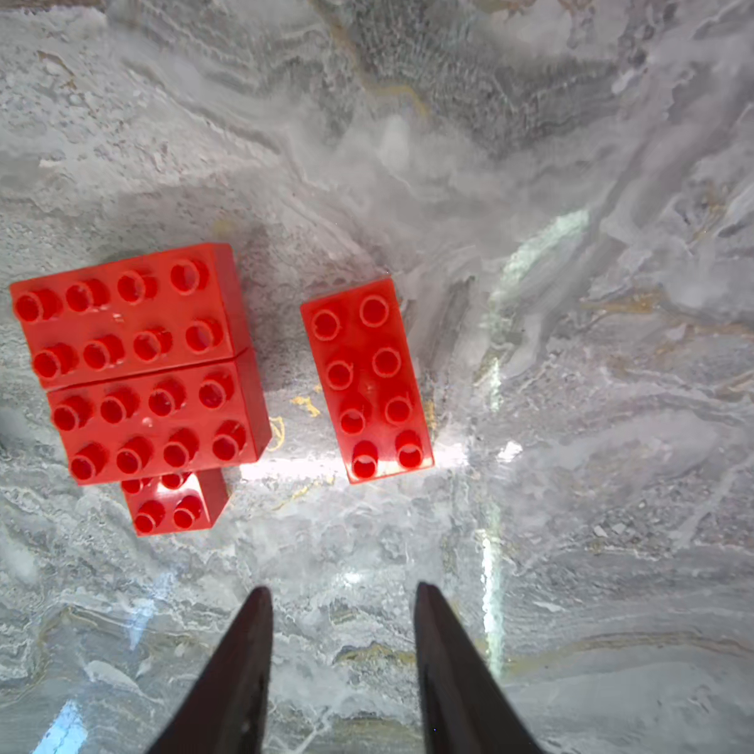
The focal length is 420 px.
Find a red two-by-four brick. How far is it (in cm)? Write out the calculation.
Pixel: (354, 320)
Edges: (345, 291), (395, 474)
Apparent size = √((395 − 345)² + (474 − 291)²) = 190 px
Real size ≈ 6.2 cm
Depth = focal length × real size ÷ apparent size = 420 × 6.2 ÷ 190 = 13.7 cm
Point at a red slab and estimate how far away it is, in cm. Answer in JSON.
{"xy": [182, 420], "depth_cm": 13.3}
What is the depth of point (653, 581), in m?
0.17
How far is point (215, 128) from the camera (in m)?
0.15
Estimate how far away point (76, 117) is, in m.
0.15
